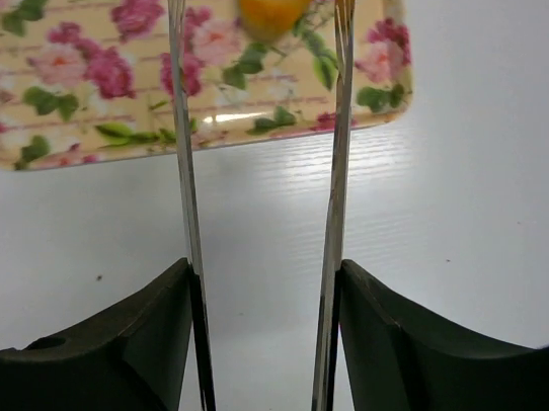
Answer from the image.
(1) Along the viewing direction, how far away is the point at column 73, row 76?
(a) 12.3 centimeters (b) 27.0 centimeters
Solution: b
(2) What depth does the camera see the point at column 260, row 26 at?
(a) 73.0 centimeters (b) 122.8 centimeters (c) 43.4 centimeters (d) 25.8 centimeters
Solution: d
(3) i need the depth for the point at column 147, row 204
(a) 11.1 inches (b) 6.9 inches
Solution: a
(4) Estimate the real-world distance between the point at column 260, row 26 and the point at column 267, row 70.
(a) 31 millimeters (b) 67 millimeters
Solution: a
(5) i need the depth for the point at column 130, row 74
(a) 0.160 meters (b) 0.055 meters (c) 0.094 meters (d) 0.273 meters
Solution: d
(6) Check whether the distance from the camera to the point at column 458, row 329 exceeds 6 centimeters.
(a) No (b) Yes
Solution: b
